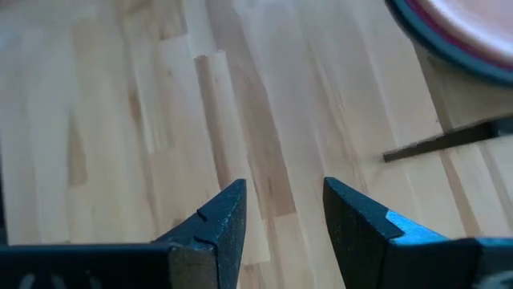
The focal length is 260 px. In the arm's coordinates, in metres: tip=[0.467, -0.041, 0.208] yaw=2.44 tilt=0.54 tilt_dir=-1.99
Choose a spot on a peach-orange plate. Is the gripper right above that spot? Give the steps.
Peach-orange plate: at (462, 28)
Going straight down, the gripper lands at: (299, 187)
Error right in the image: about 0.086 m
Error up in the image: about 0.077 m
Image right, in the arm's axes = (cos(yaw), sin(yaw)) = (cos(2.44), sin(2.44)) = (-0.764, 0.645)
Image up, in the arm's axes = (-sin(yaw), cos(yaw)) = (-0.645, -0.764)
Move = error right * image right + error up * image up = 0.086 * (-0.764, 0.645) + 0.077 * (-0.645, -0.764) = (-0.115, -0.003) m
Target = tip + move = (0.467, -0.041) + (-0.115, -0.003) = (0.352, -0.044) m
Length of the move = sqrt((-0.115)^2 + (-0.003)^2) = 0.115 m
Lined up (within 0.02 m)? 0.115 >= 0.02, so no
